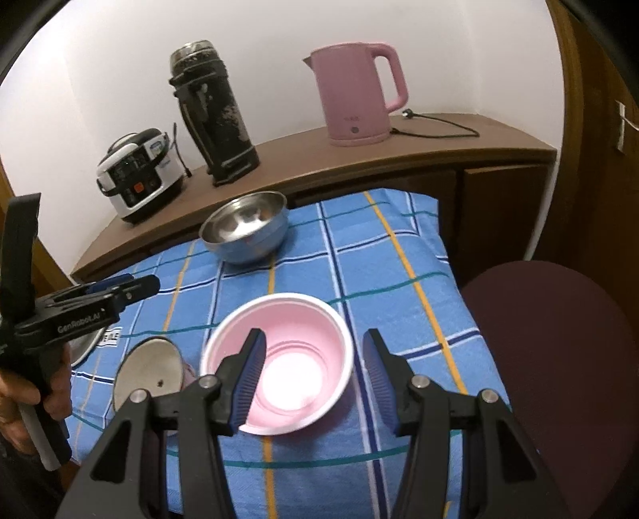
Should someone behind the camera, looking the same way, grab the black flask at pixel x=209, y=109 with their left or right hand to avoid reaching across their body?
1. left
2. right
1
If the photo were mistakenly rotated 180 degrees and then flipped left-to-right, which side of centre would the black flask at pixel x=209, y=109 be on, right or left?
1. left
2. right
1
